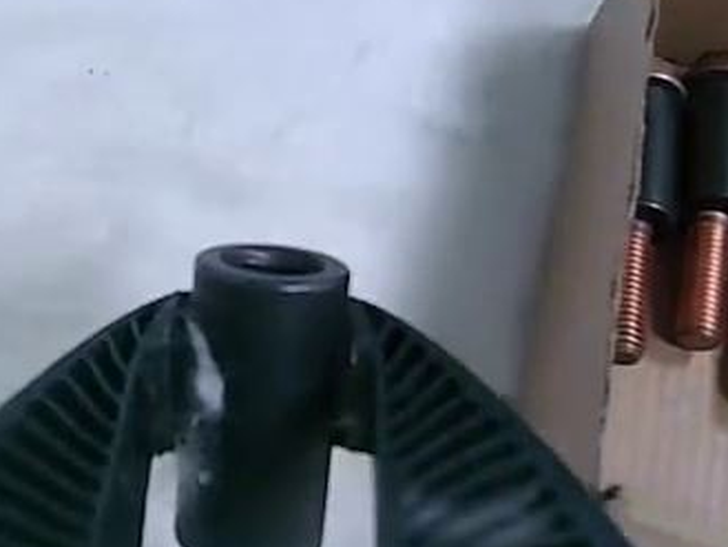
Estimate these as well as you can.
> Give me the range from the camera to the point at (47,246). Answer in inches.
The camera is 8.0 in from the point at (47,246).
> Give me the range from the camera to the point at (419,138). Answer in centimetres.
The depth is 23.9 cm.
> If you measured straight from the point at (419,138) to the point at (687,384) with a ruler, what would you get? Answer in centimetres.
Best guess: 8.0 cm.
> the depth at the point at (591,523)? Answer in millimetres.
It's roughly 94 mm from the lens.
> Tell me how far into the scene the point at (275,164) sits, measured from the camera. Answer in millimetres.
Close to 226 mm.
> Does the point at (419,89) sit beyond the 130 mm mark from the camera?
yep
